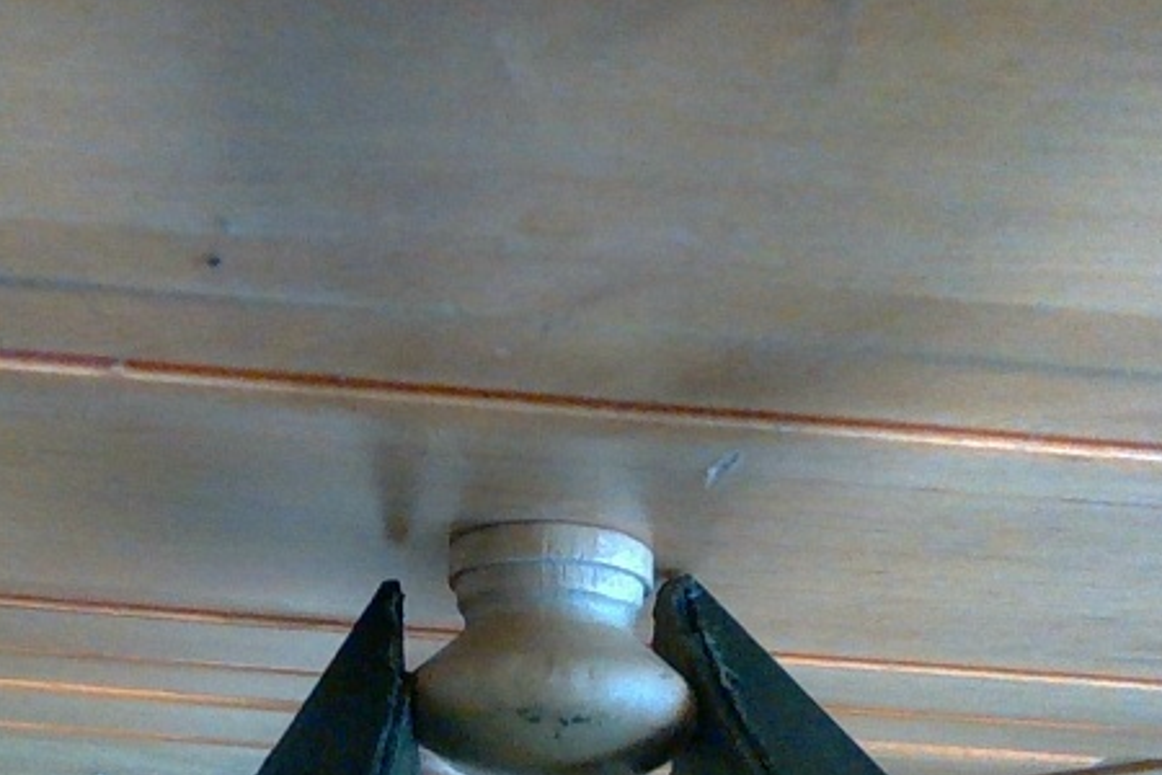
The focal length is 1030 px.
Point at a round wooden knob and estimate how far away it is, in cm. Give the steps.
Position in the image: (548, 678)
Edges: (437, 654), (657, 654)
Size in pixels = 657 - 437 = 220 px
Actual size: about 1.8 cm
Distance from the camera = focal length * actual size / size in pixels = 1030 * 1.8 / 220 = 8.4 cm
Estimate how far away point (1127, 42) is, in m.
0.039
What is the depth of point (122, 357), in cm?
6.1
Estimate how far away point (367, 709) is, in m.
0.078
